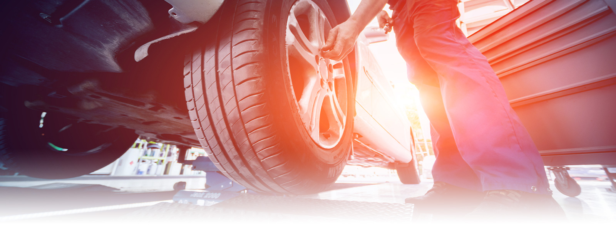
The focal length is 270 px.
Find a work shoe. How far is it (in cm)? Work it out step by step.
Position in the image: (516, 207)
Edge pixels: (468, 214), (562, 208)
Apparent size = √((562 − 468)² + (214 − 208)²) = 94 px
True size ≈ 25.0 cm
Distance from the camera = focal length × true size / apparent size = 270 × 25.0 / 94 = 71.8 cm
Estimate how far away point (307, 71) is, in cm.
96.3
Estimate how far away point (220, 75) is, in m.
0.726
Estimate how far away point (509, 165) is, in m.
0.753
